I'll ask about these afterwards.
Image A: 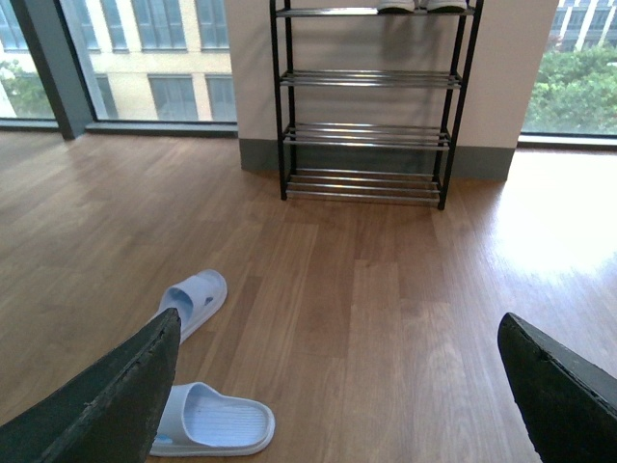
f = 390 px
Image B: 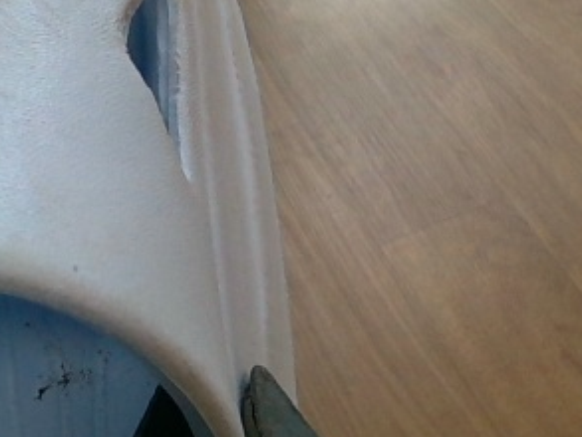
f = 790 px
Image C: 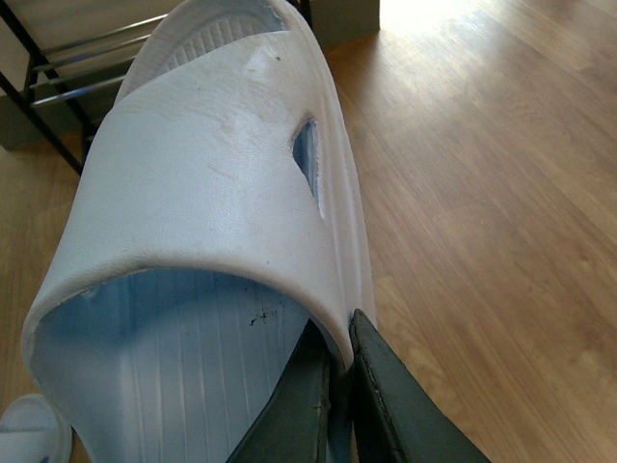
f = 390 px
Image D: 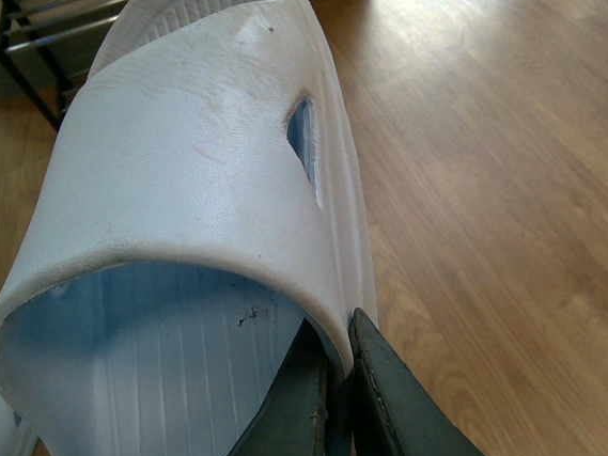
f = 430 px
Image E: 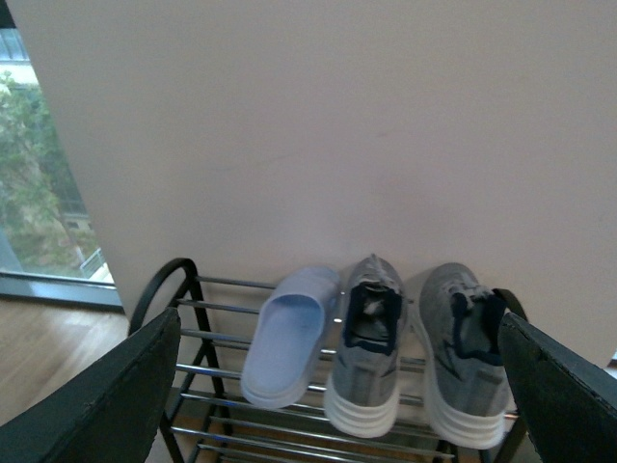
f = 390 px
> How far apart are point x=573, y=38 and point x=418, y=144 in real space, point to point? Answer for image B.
0.18 m
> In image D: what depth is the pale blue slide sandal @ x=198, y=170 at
0.08 m
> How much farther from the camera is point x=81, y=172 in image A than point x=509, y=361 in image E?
1.30 m
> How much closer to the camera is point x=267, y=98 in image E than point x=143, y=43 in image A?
1.14 m
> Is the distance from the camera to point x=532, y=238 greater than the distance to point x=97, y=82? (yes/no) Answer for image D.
yes
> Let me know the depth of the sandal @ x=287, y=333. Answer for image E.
0.50 m
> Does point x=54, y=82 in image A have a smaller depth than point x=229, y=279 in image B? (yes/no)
no
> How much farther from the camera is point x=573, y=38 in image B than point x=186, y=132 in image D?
0.63 m
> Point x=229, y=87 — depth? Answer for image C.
0.09 m
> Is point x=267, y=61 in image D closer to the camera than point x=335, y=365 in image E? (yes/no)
yes
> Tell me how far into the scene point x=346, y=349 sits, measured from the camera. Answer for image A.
0.71 m
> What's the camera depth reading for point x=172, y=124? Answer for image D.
0.08 m
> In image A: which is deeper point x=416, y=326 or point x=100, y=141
point x=100, y=141
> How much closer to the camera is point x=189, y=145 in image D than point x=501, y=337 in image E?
0.02 m
